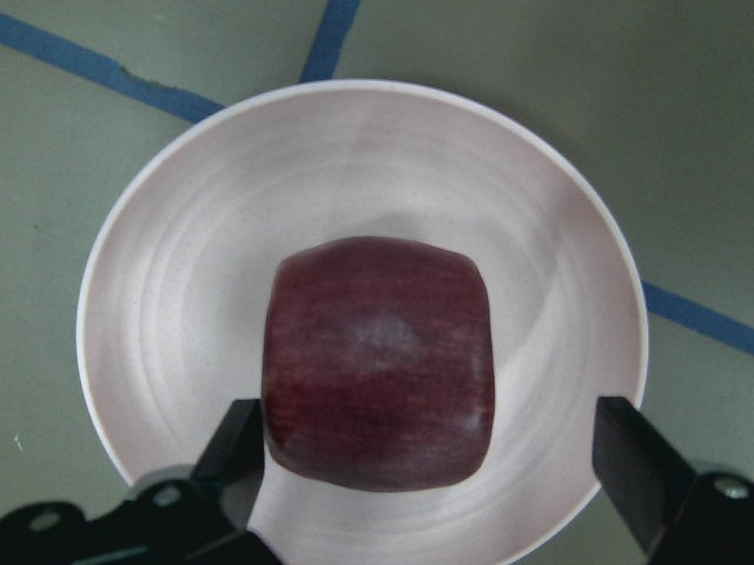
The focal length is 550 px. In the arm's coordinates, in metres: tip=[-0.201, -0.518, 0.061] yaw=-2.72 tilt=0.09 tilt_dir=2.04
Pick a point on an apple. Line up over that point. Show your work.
Apple: pixel (378, 377)
Going straight down, the gripper lands at: (426, 414)
Error right in the picture ≈ -0.012 m
Error up in the picture ≈ 0.023 m
Picture right, in the arm's axes = (cos(yaw), sin(yaw)) = (cos(-2.72), sin(-2.72)) = (-0.912, -0.409)
Picture up, in the arm's axes = (-sin(yaw), cos(yaw)) = (0.409, -0.912)
Move = error right × picture right + error up × picture up = -0.012 × (-0.912, -0.409) + 0.023 × (0.409, -0.912) = (0.020, -0.016) m
Target = tip + move = (-0.201, -0.518) + (0.020, -0.016) = (-0.181, -0.534) m
Length of the move = √(0.020² + (-0.016)²) = 0.026 m
Lined up before moving (within 0.02 m)? 0.026 ≥ 0.02, so no
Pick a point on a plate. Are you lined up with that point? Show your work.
Plate: pixel (299, 167)
Going straight down, the gripper lands at: (426, 414)
Error right in the picture ≈ -0.039 m
Error up in the picture ≈ 0.066 m
Picture right, in the arm's axes = (cos(yaw), sin(yaw)) = (cos(-2.72), sin(-2.72)) = (-0.912, -0.409)
Picture up, in the arm's axes = (-sin(yaw), cos(yaw)) = (0.409, -0.912)
Move = error right × picture right + error up × picture up = -0.039 × (-0.912, -0.409) + 0.066 × (0.409, -0.912) = (0.063, -0.044) m
Target = tip + move = (-0.201, -0.518) + (0.063, -0.044) = (-0.138, -0.562) m
Length of the move = √(0.063² + (-0.044)²) = 0.077 m
Lined up (within 0.02 m)? 0.077 ≥ 0.02, so no
